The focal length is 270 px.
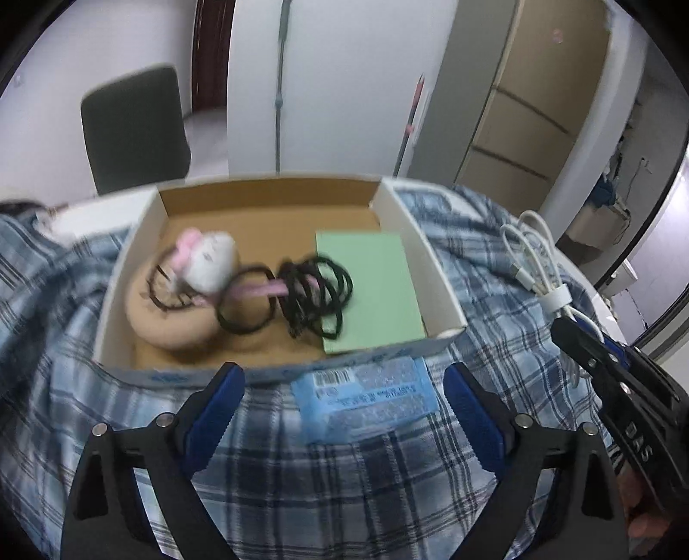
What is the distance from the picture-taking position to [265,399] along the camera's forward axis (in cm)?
15.5

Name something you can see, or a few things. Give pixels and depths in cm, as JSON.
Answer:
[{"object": "blue tissue packet", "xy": [366, 399], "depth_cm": 14.1}]

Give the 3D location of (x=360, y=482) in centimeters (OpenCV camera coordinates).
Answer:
(1.0, 11.6, 12.9)

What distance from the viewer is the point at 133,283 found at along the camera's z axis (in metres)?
0.14

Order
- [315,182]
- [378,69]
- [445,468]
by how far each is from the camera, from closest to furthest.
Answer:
1. [445,468]
2. [315,182]
3. [378,69]

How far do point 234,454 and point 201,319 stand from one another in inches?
3.30

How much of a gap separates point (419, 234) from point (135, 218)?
12.69 inches

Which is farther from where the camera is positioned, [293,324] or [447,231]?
[447,231]

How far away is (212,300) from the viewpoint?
137mm

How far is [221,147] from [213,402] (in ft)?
8.91

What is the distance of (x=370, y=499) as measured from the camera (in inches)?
4.85

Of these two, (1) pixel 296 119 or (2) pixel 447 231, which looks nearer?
(2) pixel 447 231

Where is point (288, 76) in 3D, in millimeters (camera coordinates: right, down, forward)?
(-248, -949, 869)

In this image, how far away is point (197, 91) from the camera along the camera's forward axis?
2.49 metres

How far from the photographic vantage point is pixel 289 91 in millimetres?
929

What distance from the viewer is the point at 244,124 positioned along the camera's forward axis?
1015mm

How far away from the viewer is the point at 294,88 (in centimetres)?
92.3

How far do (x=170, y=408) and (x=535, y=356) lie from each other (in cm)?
31.3
